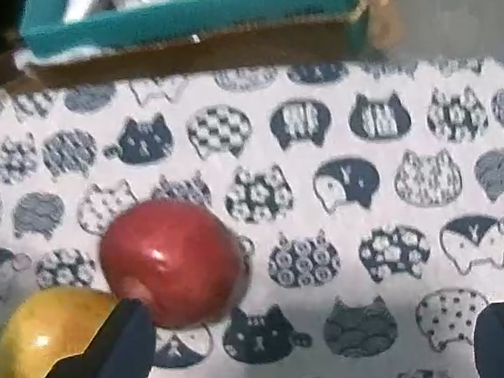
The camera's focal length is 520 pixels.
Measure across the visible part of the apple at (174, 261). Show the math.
Physical size ~ 7.6 cm
Edges: (113, 219), (235, 304)
Size in pixels = sqrt((235 - 113)**2 + (304 - 219)**2) = 149 px
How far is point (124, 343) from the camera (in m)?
0.098
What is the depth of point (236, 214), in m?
0.314
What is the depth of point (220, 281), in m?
0.249
